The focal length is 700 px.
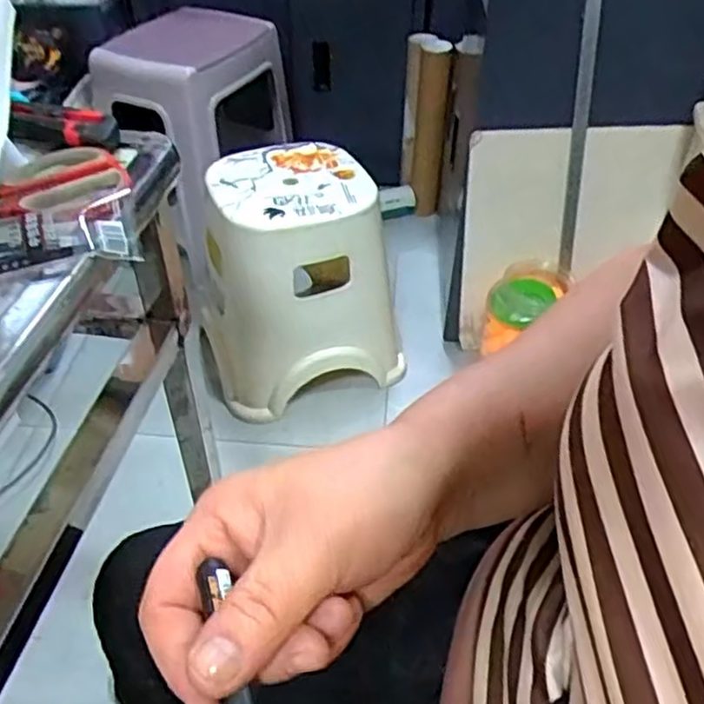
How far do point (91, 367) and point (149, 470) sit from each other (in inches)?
9.04

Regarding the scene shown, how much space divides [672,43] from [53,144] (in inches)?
33.09

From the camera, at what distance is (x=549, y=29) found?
1.11 meters

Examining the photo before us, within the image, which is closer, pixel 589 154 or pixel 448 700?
pixel 448 700

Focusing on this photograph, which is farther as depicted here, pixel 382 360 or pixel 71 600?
pixel 382 360

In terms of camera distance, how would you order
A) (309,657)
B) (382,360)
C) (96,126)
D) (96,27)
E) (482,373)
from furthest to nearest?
(96,27), (382,360), (96,126), (482,373), (309,657)

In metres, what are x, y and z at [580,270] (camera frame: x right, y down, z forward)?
(0.397, -0.141, 1.211)

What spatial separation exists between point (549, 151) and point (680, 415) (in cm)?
104.4

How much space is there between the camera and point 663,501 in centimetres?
15.9

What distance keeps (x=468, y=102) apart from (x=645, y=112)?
0.30 metres

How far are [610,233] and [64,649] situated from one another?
1042 millimetres

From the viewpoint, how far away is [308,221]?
1.06 metres

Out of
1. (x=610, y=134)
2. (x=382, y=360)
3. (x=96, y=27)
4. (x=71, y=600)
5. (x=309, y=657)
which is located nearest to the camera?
(x=309, y=657)

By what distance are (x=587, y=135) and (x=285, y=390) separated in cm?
63.7

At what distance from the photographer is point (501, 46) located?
1.09 metres

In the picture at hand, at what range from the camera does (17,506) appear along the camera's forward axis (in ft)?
3.62

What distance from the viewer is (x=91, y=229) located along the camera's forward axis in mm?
438

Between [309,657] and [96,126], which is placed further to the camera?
[96,126]

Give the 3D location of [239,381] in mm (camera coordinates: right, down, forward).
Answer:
(-206, 55, 1272)

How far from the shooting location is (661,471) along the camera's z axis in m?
0.16

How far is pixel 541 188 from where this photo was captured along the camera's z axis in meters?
1.18

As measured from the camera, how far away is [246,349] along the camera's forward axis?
125.1cm

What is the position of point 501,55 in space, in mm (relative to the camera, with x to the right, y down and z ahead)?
(237, -472, 1108)
